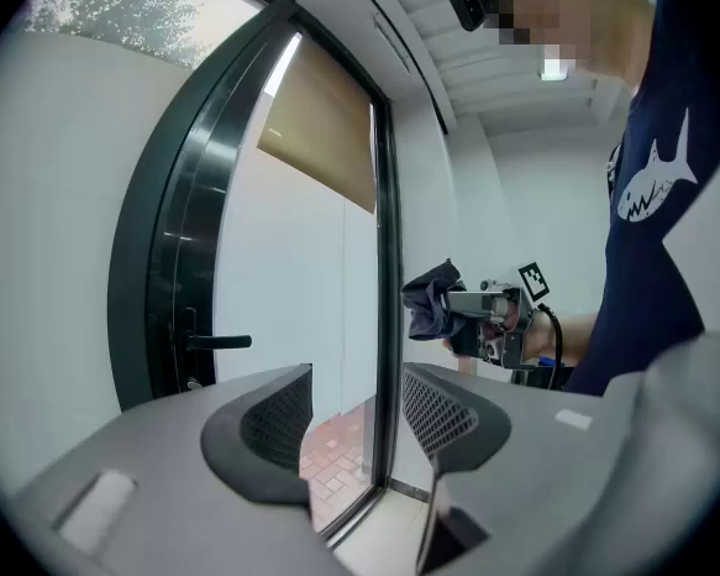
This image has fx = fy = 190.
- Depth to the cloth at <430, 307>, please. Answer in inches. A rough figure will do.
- I'd estimate 9 in.
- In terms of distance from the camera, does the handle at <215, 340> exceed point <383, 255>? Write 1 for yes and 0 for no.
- 0
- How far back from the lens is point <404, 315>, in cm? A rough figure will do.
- Approximately 94 cm.
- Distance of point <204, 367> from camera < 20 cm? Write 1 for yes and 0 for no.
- 0
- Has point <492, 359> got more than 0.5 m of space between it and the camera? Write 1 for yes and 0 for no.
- 0
